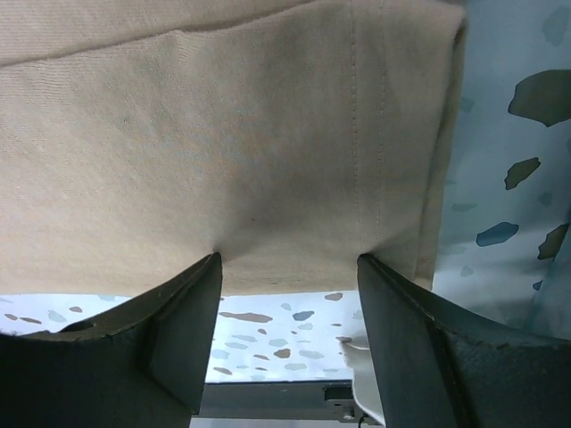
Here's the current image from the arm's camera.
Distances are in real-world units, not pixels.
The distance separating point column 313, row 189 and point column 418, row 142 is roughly 3.6 cm.
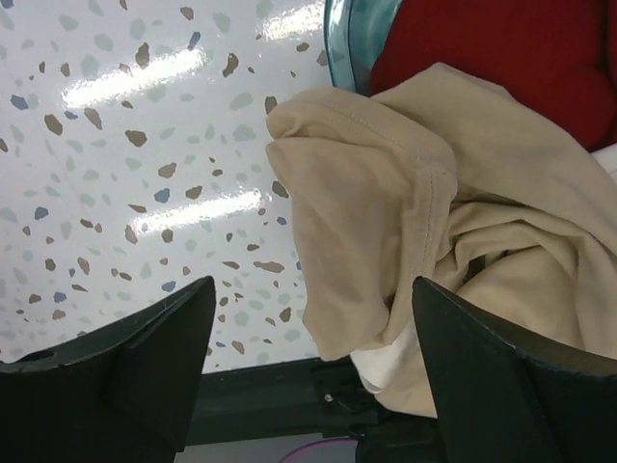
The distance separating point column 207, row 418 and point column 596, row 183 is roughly 47.2 cm.
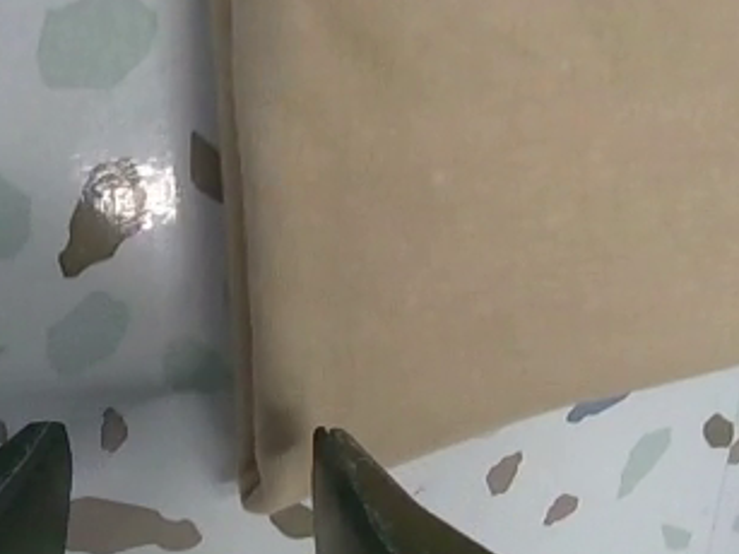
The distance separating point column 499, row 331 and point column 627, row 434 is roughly 7.1 cm.
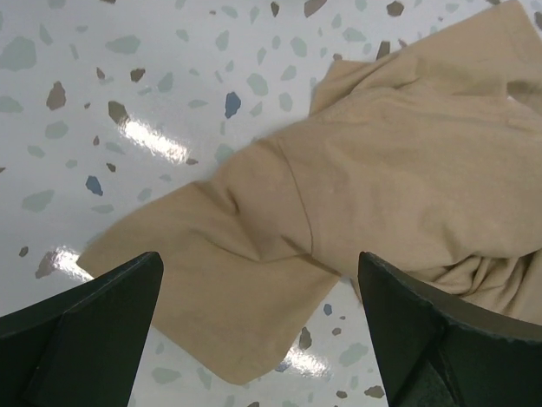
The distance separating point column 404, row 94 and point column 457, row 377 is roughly 26.8 cm.
